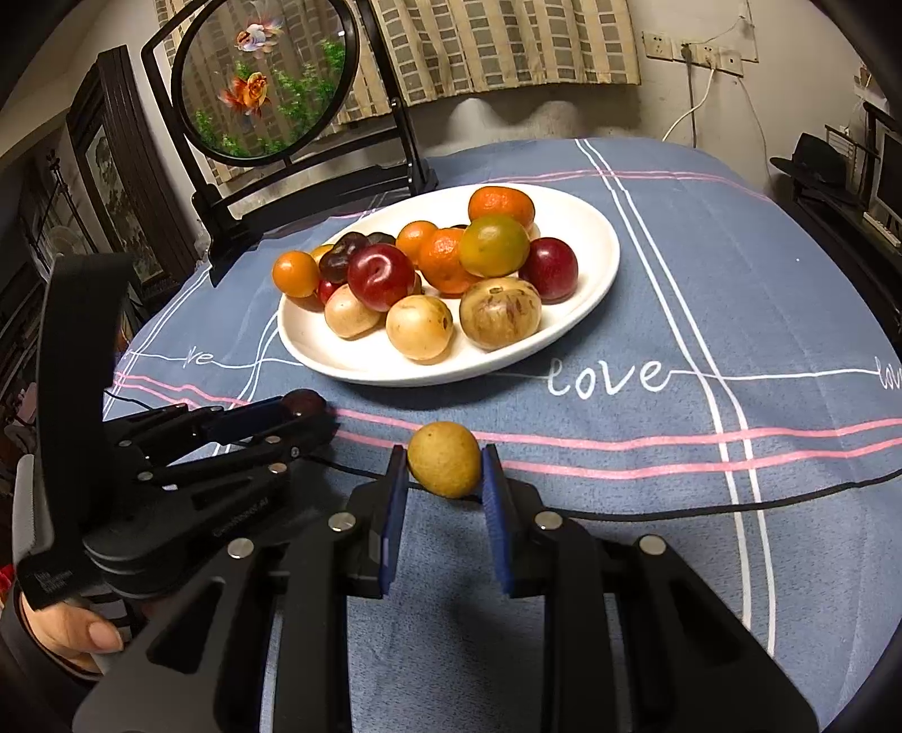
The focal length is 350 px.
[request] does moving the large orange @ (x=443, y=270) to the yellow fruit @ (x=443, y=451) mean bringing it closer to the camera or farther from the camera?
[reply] closer
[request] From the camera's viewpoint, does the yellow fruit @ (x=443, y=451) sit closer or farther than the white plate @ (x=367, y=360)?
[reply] closer
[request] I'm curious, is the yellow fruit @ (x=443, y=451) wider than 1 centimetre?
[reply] yes
